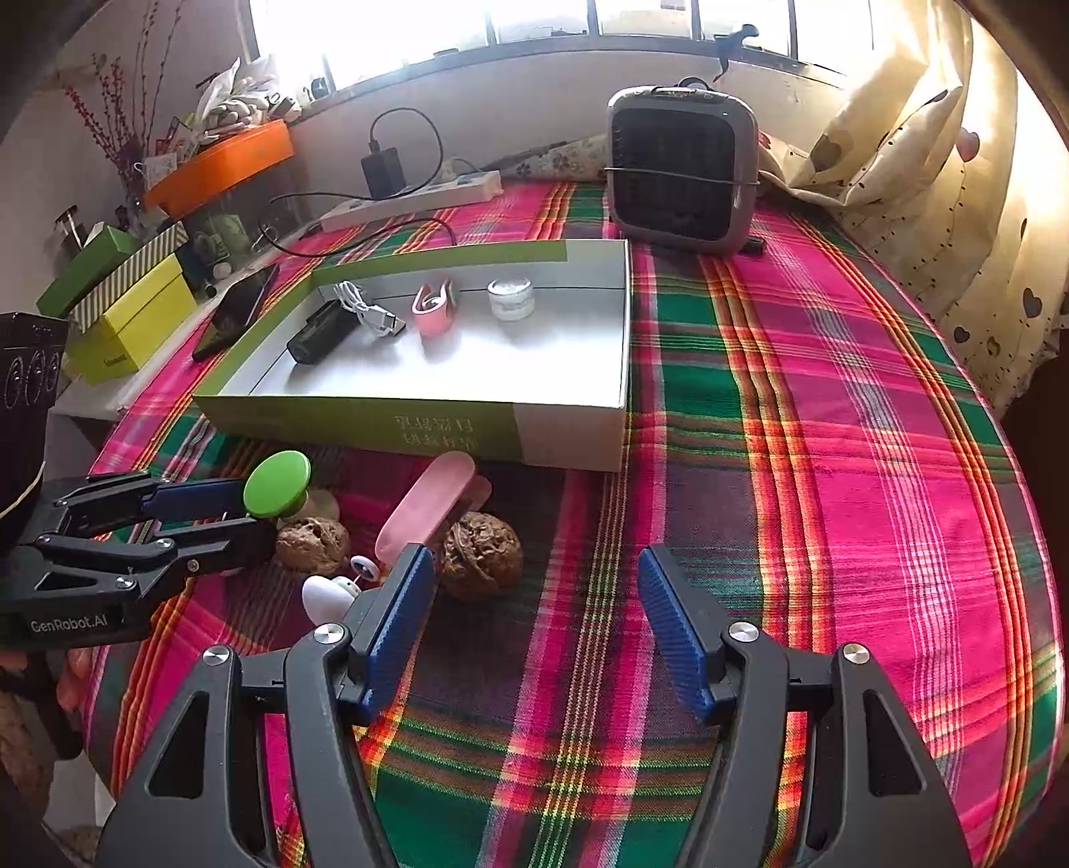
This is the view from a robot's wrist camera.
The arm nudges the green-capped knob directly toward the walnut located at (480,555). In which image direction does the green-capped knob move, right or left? Right
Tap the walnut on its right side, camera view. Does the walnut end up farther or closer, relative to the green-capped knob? Closer
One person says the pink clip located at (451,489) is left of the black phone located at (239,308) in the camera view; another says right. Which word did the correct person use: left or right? Right
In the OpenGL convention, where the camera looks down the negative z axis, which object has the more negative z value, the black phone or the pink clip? The black phone
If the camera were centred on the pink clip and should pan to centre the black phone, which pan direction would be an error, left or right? Right
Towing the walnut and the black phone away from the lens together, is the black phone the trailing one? No
